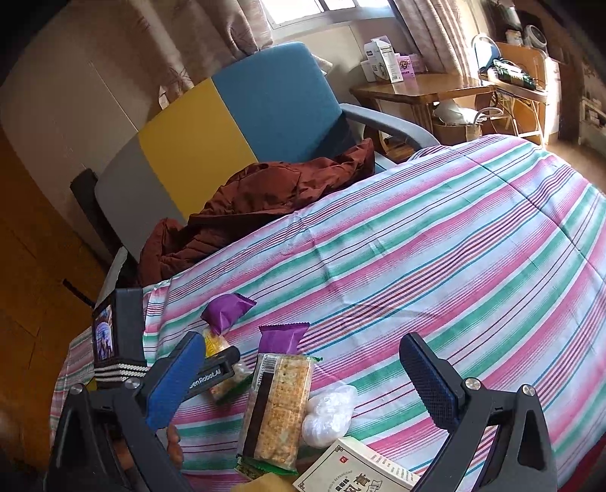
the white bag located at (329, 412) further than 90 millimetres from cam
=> yes
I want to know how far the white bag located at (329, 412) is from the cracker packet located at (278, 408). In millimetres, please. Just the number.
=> 42
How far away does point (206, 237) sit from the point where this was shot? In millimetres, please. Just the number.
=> 494
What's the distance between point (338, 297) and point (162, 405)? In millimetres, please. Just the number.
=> 217
